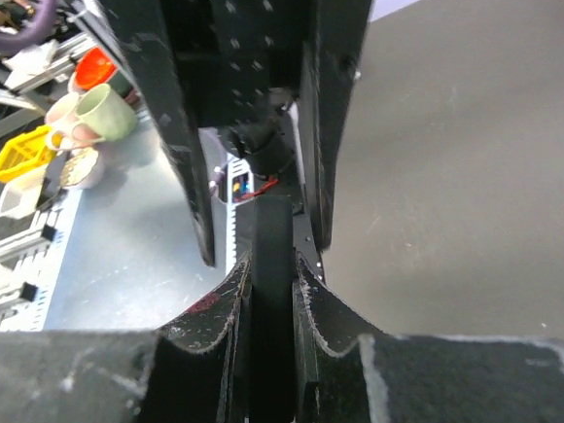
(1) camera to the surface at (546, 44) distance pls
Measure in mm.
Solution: 483 millimetres
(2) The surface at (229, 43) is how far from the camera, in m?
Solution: 0.157 metres
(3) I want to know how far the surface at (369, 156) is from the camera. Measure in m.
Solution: 0.513 metres
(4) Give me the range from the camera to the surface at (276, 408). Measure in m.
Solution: 0.105 metres
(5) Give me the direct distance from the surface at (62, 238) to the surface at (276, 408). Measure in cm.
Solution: 72.4 centimetres
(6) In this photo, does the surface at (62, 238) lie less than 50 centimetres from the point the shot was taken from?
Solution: nope
